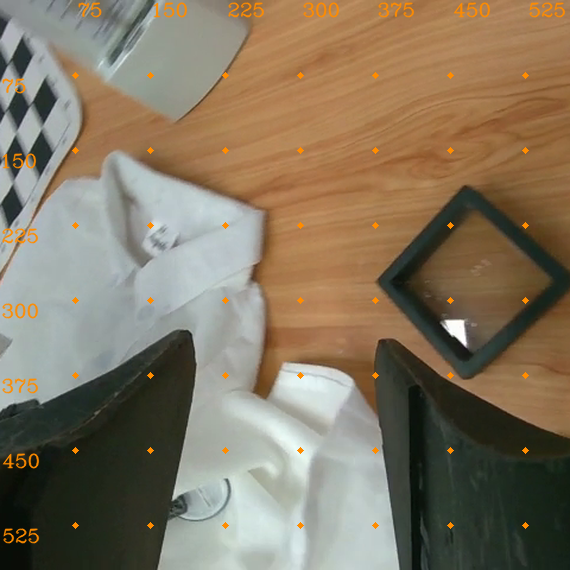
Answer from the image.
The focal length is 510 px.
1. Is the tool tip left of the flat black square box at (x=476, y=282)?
yes
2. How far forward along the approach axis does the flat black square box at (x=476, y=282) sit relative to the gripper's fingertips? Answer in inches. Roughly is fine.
Around 3 inches to go.
